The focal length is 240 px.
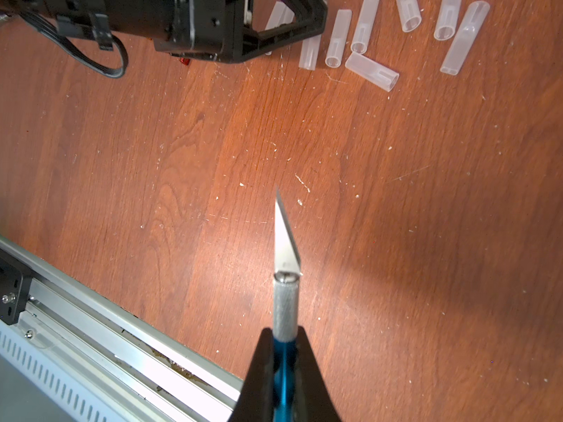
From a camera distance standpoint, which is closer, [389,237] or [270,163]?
[389,237]

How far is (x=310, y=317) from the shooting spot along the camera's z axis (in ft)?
0.65

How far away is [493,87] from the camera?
0.533ft

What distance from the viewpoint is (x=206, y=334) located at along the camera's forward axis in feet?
0.75

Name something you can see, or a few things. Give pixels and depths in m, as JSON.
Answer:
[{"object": "carving knife", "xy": [285, 303], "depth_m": 0.071}, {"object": "metal rail", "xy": [103, 328], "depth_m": 0.264}]

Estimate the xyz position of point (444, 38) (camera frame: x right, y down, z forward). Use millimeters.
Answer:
(119, -118, 170)

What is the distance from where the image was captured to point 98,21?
10.3 cm

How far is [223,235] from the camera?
0.731 feet

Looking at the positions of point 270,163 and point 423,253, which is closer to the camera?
point 423,253

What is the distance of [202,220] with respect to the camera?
0.754ft

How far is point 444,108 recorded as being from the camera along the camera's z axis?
171 mm

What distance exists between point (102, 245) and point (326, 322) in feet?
0.82

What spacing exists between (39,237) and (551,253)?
49.8cm

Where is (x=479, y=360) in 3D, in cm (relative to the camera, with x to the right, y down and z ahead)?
(13.8, 9.7, 16.5)

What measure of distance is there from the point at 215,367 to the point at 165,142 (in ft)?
0.69

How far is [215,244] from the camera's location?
8.87 inches

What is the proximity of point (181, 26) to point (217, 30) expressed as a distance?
0.02m

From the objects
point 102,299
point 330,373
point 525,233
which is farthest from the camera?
point 102,299
